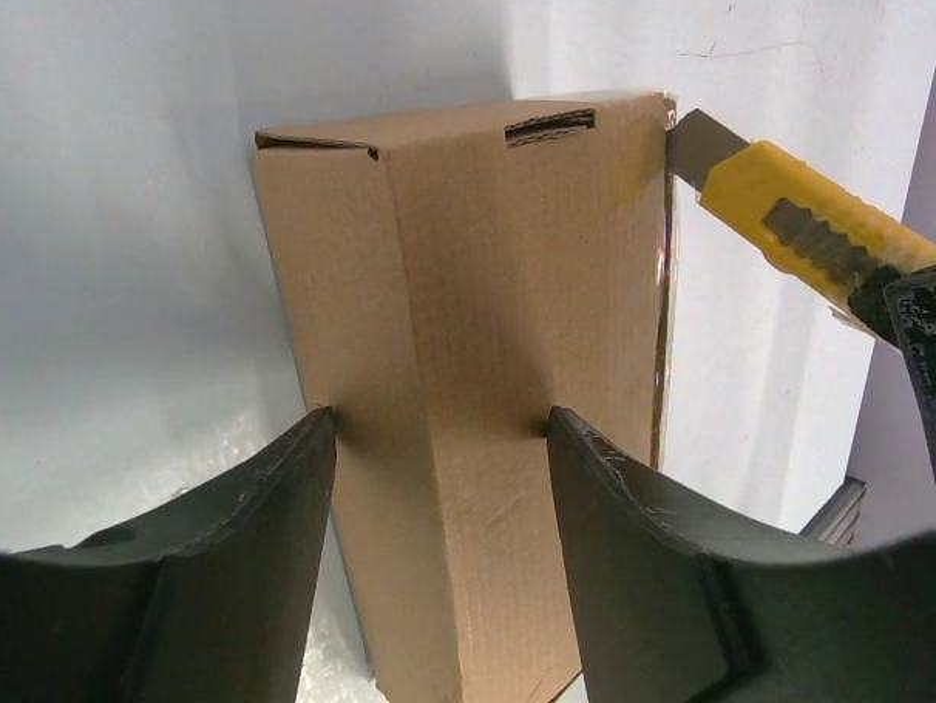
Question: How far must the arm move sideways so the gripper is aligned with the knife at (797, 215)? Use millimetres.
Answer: Right by 81 millimetres.

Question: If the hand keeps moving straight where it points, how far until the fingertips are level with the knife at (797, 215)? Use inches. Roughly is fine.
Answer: 1 inch.

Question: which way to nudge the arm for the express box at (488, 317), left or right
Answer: Right.

